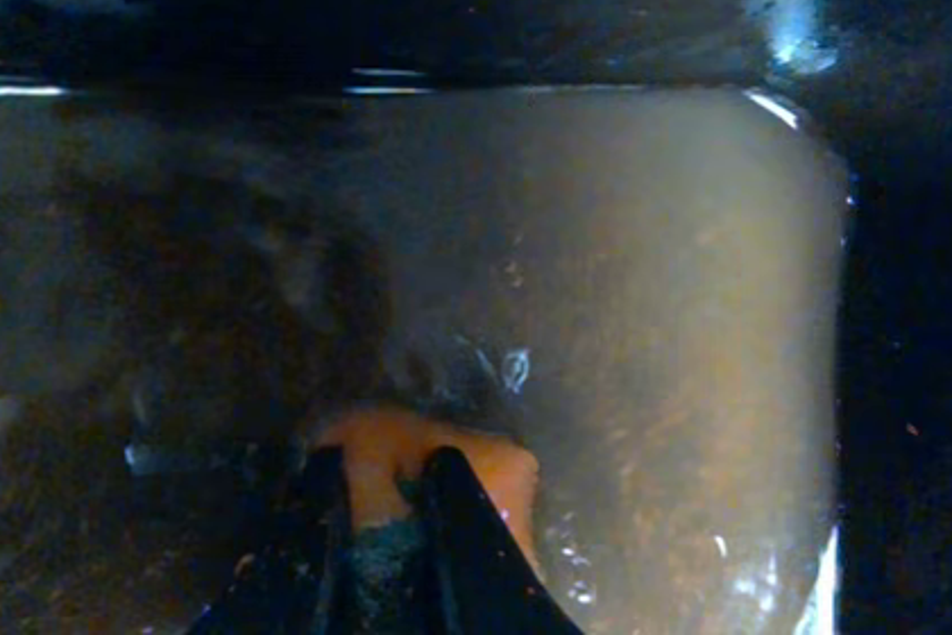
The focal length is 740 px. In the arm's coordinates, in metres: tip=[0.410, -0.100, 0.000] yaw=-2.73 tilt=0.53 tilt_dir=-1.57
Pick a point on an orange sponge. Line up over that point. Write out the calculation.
Orange sponge: at (413, 454)
Spot straight below the gripper: (378, 489)
Offset right in the image ≈ 0.004 m
Offset up in the image ≈ 0.005 m
Image right, in the arm's axes = (cos(yaw), sin(yaw)) = (cos(-2.73), sin(-2.73)) = (-0.916, -0.400)
Image up, in the arm's axes = (-sin(yaw), cos(yaw)) = (0.400, -0.916)
Move = offset right × image right + offset up × image up = 0.004 × (-0.916, -0.400) + 0.005 × (0.400, -0.916) = (-0.002, -0.006) m
Goal = tip + move = (0.410, -0.100) + (-0.002, -0.006) = (0.408, -0.106) m
Distance to move = √((-0.002)² + (-0.006)²) = 0.006 m
Already lined up (within 0.02 m)? 0.006 < 0.02, so yes
